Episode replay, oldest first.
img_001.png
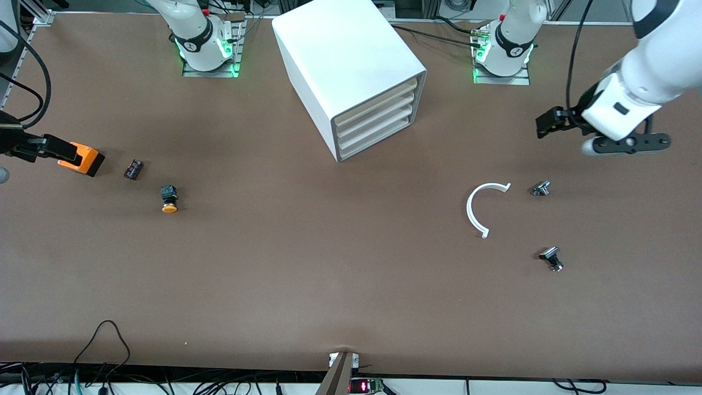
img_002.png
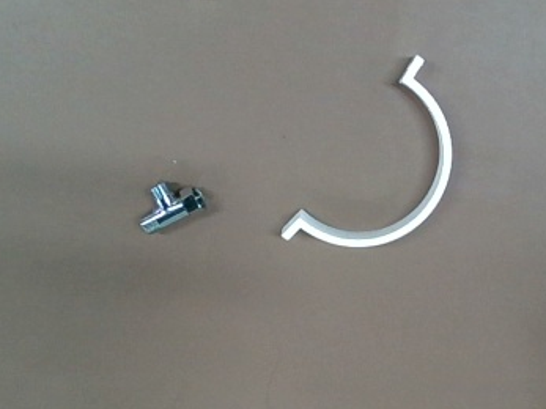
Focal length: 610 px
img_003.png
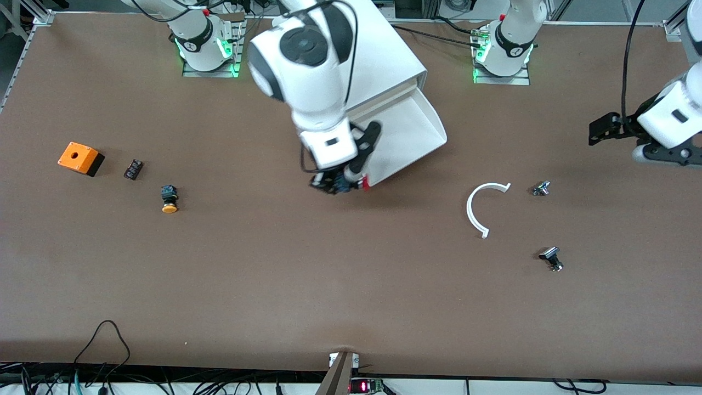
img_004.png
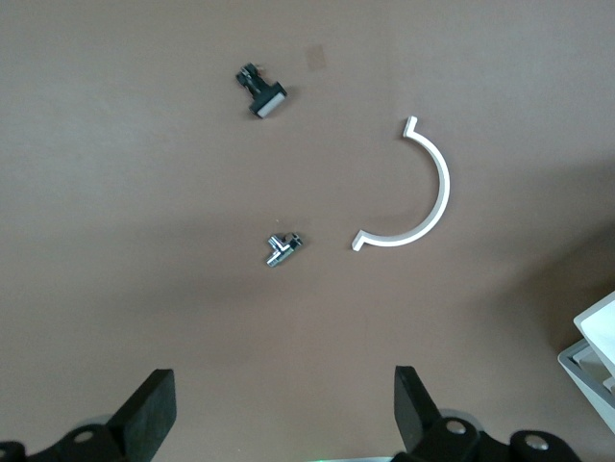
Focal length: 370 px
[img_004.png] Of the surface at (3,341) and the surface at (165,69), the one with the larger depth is the surface at (3,341).
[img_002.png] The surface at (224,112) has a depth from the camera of 54.2 cm.
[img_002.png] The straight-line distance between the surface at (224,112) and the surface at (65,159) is 14.9 cm.
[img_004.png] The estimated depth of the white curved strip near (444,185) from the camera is 49.9 cm.
